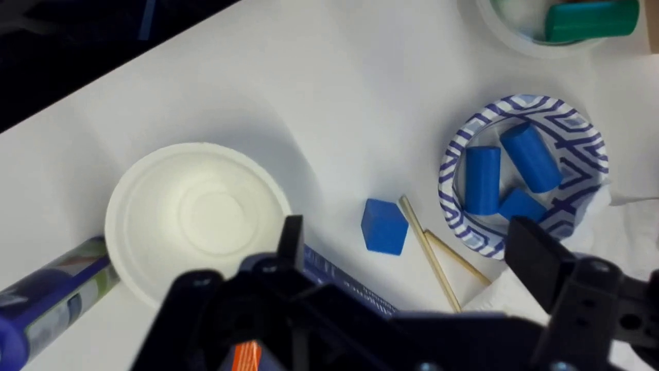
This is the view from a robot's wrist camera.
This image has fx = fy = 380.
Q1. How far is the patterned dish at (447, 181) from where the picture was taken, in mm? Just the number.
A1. 336

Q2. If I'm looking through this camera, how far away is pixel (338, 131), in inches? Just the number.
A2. 14

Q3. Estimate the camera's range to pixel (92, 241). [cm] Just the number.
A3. 34

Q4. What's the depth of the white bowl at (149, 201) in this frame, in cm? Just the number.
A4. 34

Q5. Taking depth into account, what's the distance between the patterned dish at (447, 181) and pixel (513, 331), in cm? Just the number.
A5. 26

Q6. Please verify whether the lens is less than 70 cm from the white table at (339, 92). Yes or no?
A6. Yes

